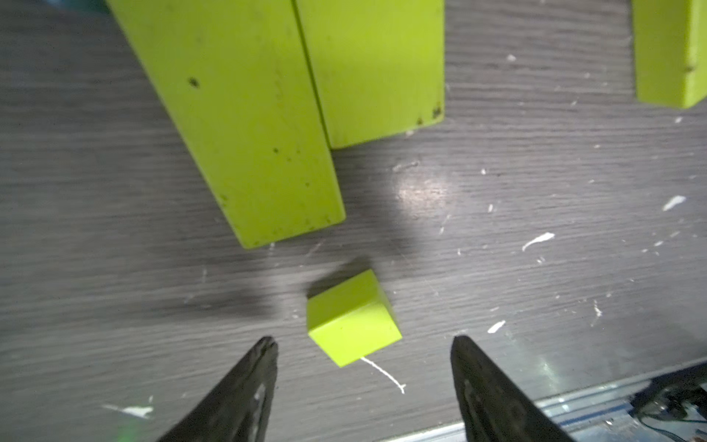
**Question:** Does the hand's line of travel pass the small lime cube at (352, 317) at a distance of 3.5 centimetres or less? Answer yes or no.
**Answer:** yes

